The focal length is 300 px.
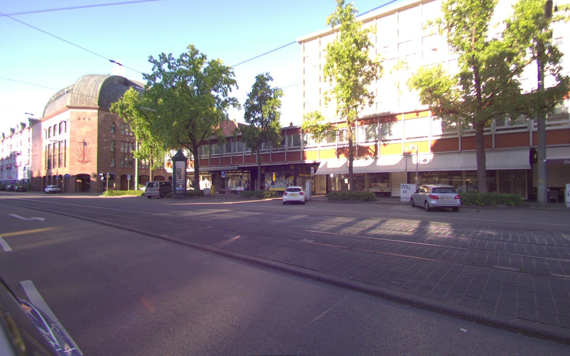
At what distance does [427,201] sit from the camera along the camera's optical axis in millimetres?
17785

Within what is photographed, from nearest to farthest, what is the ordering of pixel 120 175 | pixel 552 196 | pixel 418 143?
pixel 552 196 < pixel 418 143 < pixel 120 175

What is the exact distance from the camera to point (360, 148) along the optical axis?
2973cm

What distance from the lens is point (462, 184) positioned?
1204 inches

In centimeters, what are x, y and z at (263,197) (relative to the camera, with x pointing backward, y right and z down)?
(-3026, -175, 206)

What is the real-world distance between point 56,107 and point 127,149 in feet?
59.9

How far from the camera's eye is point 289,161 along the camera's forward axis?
34906 millimetres

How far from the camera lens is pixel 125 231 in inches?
354

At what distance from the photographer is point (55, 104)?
214ft

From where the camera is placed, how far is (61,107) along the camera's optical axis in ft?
200

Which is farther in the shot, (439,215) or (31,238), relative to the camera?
(439,215)

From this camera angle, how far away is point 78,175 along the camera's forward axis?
56.7m

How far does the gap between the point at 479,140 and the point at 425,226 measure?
14.0 metres

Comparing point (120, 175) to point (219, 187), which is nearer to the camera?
point (219, 187)

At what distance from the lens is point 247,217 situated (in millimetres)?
12656

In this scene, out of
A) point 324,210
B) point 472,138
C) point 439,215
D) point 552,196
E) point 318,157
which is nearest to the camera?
point 439,215

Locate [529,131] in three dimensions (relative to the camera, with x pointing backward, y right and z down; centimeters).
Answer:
(-2168, 1823, -325)

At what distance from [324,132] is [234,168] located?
17465mm

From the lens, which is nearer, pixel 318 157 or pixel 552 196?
pixel 552 196

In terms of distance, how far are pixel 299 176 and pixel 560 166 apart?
23934 mm

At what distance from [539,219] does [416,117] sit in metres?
14.5

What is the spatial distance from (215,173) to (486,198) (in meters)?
33.9

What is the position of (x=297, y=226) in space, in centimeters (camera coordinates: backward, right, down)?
(-967, 56, 157)
